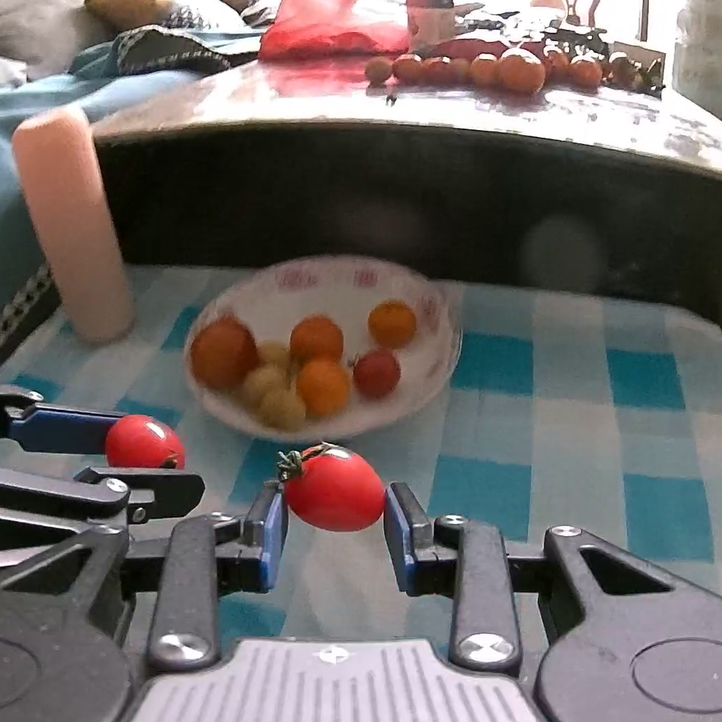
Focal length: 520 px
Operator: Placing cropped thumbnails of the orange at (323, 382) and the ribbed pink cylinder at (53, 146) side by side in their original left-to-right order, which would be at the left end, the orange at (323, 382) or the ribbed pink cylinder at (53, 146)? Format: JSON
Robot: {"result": "the ribbed pink cylinder"}
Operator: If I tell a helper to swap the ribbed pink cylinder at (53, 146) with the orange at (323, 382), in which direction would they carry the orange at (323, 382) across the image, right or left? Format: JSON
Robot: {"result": "left"}
